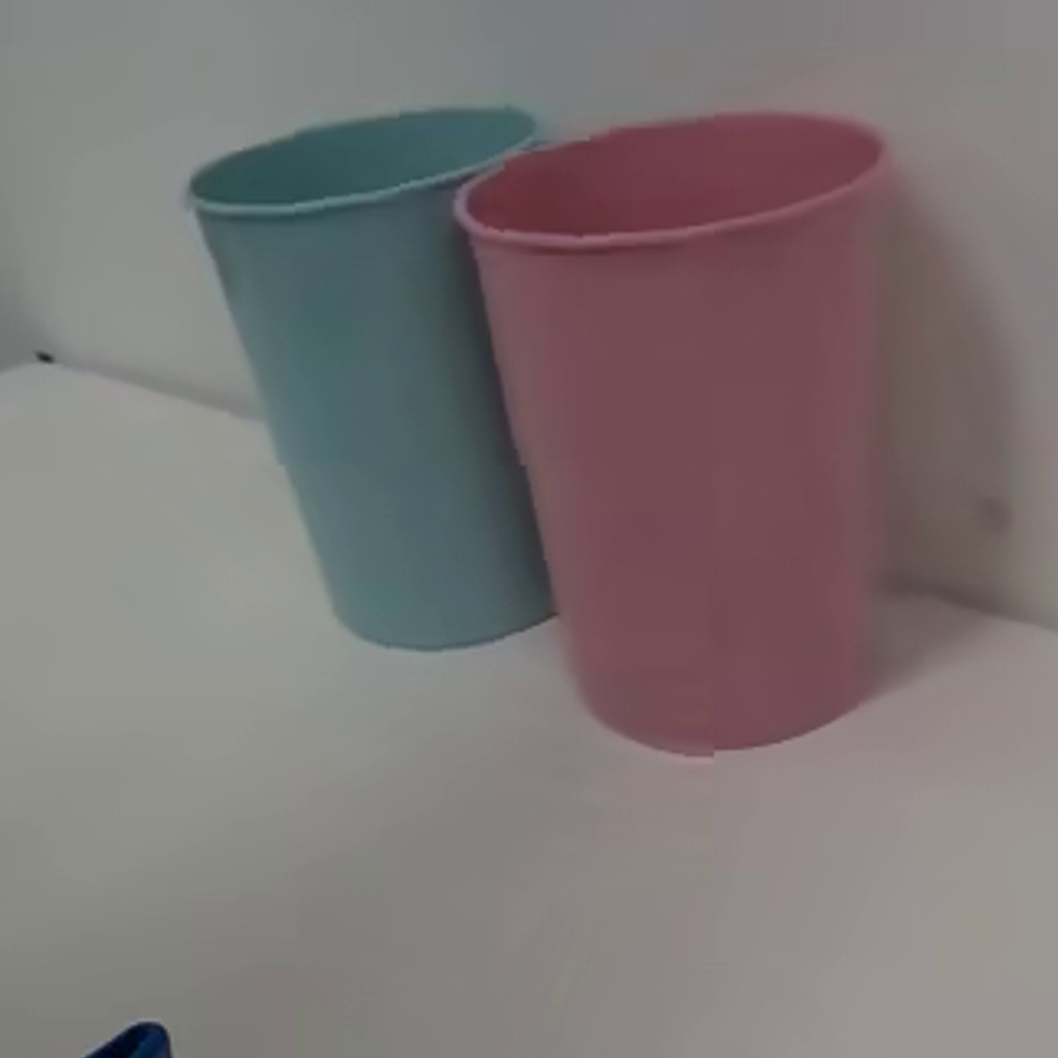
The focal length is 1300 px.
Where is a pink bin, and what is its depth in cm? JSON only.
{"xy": [709, 443], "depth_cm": 46.8}
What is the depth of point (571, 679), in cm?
60.8
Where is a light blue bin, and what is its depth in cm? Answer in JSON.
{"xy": [404, 417], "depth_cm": 57.0}
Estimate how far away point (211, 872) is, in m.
0.527
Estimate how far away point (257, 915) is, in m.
0.503
